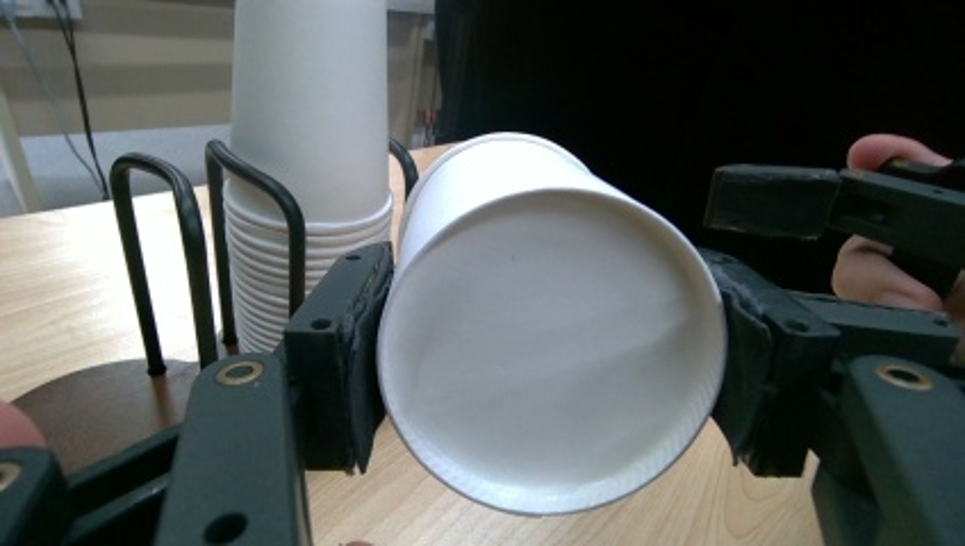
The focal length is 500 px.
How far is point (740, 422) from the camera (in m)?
0.081
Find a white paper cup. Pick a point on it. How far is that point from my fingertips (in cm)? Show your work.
Where the fingertips would meet: at (524, 306), depth ≈ 11.4 cm
White paper cup: at (554, 333), depth ≈ 8.5 cm
Forward = object depth − fingertip depth = 8.5 − 11.4 = -2.9 cm
Right of the fingertips ≈ 0.3 cm
Down from the fingertips ≈ 0.3 cm
Straight-line distance = √(forward² + right² + down²) = √((-2.9)² + 0.3² + 0.3²) = 2.9 cm
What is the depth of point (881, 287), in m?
0.166
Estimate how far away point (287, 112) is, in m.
0.183
